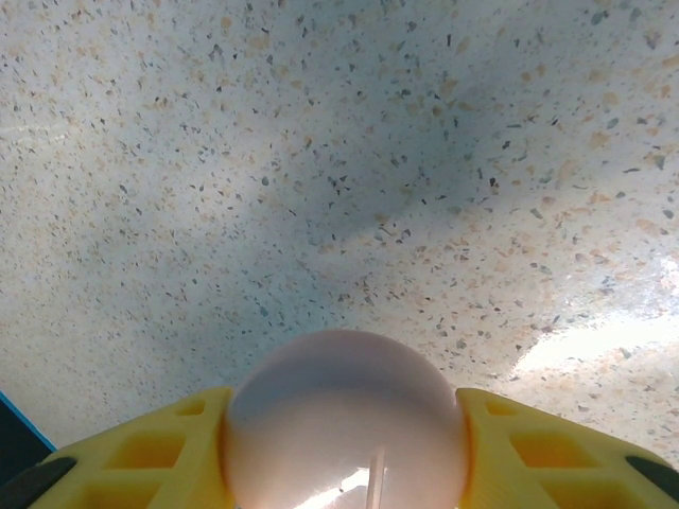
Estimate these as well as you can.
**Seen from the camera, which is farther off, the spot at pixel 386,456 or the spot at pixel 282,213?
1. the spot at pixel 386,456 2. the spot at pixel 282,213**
2.

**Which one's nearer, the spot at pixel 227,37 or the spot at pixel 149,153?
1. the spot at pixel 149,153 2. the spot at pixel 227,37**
2.

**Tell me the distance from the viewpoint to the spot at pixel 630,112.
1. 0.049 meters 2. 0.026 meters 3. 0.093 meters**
3.

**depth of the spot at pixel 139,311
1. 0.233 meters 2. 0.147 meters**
1.

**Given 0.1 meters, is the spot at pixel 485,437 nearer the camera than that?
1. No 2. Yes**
2.

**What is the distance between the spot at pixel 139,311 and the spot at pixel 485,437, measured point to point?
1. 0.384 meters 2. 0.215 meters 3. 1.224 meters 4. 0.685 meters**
2.

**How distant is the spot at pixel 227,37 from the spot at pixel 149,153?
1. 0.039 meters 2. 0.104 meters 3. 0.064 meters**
3.

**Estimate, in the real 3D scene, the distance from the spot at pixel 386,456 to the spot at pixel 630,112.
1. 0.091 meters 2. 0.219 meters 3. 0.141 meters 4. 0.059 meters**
1.

